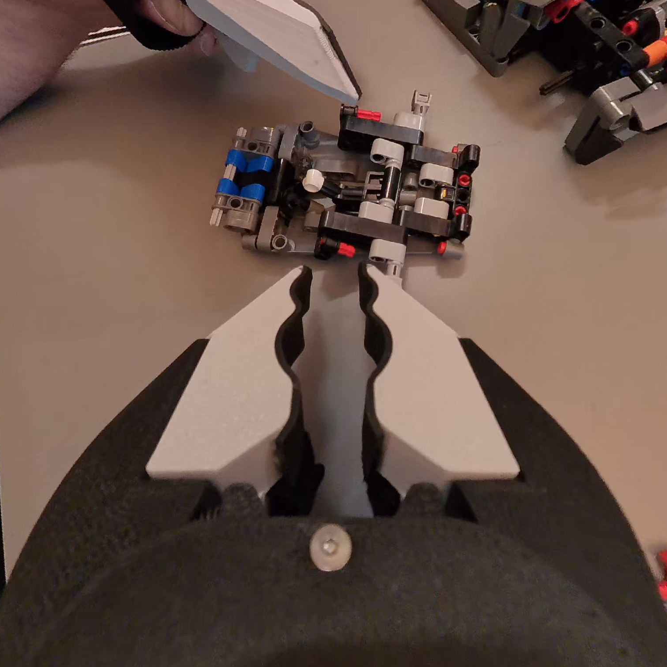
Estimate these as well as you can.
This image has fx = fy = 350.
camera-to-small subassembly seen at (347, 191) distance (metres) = 0.16
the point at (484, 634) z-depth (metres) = 0.05
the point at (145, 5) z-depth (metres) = 0.12
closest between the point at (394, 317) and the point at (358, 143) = point at (394, 317)
